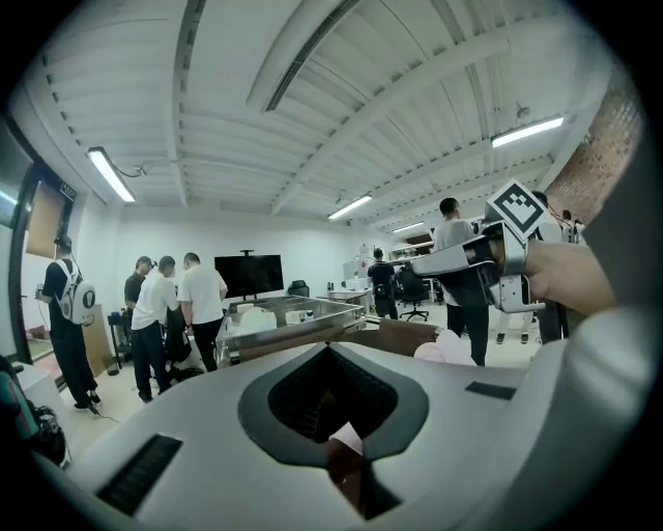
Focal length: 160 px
Operator: How far away from the viewer does the point at (288, 136) sit?
Robot: 1.61 m.
Operator: Which is closer to where the photo was taken from, the point at (265, 256) or the point at (316, 167)?
Robot: The point at (316, 167).
Operator: From where the camera stands, is the point at (382, 194) or the point at (243, 187) closer?
Robot: The point at (243, 187).
Operator: So how far is the point at (288, 136) from the point at (382, 194)?
Robot: 2.27 m.
Operator: what depth is the point at (246, 212) at
Robot: 3.10 m.
Operator: How far back from the lens is the point at (282, 185)?
Robot: 2.68 m.
Operator: If I drew a straight line from the point at (243, 187) to the point at (316, 167), how long would it be?
Robot: 1.44 m.
Operator: how far is it the point at (265, 256) to the point at (246, 212)
Robot: 1.17 m.
